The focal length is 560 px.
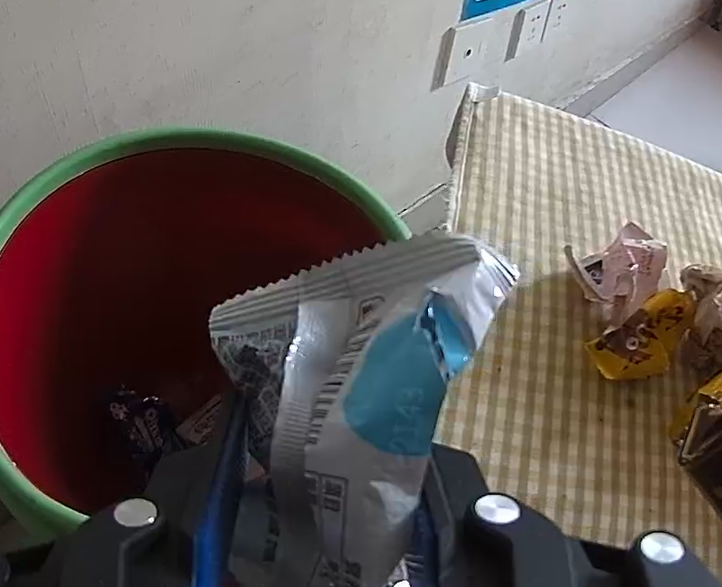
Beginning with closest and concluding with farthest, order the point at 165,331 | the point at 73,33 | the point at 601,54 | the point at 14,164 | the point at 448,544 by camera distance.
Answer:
the point at 448,544, the point at 73,33, the point at 14,164, the point at 165,331, the point at 601,54

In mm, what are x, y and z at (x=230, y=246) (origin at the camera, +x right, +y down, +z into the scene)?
(-89, -32, 371)

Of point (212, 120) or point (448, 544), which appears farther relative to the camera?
point (212, 120)

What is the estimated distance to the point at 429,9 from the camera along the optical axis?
21.91 inches

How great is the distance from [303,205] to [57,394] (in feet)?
0.68

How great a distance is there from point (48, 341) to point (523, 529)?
1.079 feet

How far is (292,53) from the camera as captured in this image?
463mm

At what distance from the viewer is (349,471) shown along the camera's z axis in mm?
86

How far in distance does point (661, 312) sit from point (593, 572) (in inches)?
9.24

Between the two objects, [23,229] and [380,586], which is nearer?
[380,586]

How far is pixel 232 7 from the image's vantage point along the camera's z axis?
0.38 m

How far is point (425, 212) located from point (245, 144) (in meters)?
0.60

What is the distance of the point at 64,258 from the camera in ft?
1.02

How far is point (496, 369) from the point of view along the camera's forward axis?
27.8 cm

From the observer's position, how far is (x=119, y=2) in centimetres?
31.0

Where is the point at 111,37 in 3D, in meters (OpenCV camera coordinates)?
(-0.169, -0.175, 0.325)

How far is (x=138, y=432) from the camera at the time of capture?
0.40 meters

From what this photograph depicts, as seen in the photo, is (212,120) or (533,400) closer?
(533,400)

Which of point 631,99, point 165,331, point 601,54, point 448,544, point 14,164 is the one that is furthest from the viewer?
point 631,99

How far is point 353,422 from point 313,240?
0.860ft

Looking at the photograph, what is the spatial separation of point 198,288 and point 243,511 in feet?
1.04

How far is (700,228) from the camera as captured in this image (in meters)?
0.36

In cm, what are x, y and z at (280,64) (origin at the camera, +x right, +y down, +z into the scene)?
(-7.0, -20.3, 46.2)
